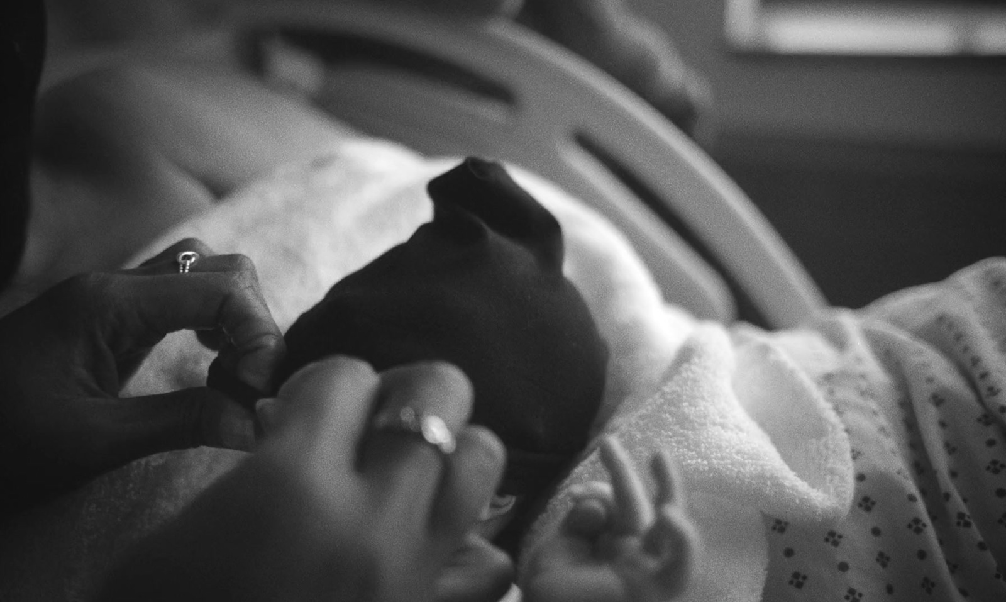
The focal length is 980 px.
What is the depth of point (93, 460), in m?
0.31
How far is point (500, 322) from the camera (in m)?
0.34
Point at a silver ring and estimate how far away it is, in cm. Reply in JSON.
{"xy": [419, 428], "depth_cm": 25.5}
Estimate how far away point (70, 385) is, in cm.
30.9
